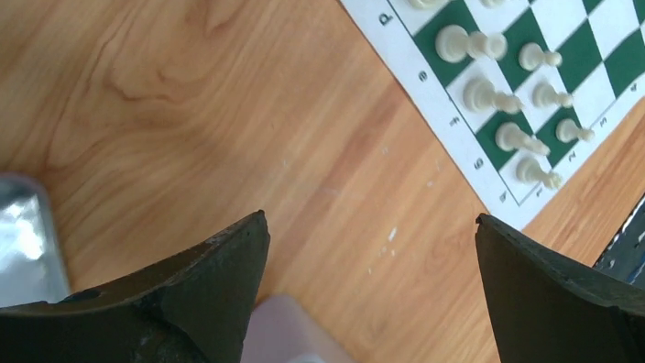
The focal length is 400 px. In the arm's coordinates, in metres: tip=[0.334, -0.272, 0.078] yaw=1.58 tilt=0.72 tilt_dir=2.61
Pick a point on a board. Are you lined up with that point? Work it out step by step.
Board: at (617, 7)
Where the gripper would land if lowered vertically: (319, 173)
Gap right in the image: about 0.211 m
Gap up in the image: about 0.095 m
Image right, in the arm's axes = (cos(yaw), sin(yaw)) = (cos(1.58), sin(1.58)) = (-0.009, 1.000)
Image up, in the arm's axes = (-sin(yaw), cos(yaw)) = (-1.000, -0.009)
Move = gap right * image right + gap up * image up = 0.211 * (-0.009, 1.000) + 0.095 * (-1.000, -0.009) = (-0.097, 0.210) m
Target = tip + move = (0.334, -0.272) + (-0.097, 0.210) = (0.237, -0.062) m
Distance to move = sqrt((-0.097)^2 + 0.210^2) = 0.231 m
Lined up (within 0.02 m)? 0.231 >= 0.02, so no
